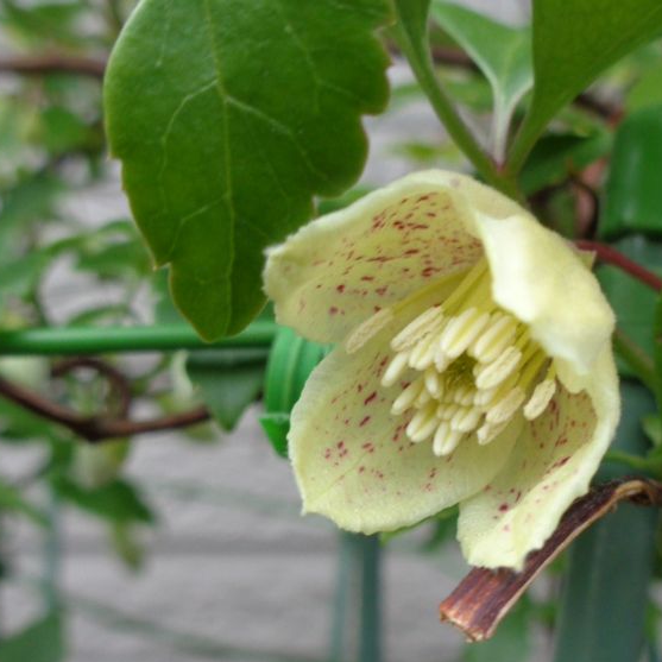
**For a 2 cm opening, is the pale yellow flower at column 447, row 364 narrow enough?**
nope

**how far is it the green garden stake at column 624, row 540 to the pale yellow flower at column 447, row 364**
approximately 3.7 cm

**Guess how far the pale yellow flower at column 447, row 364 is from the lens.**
approximately 16.7 cm

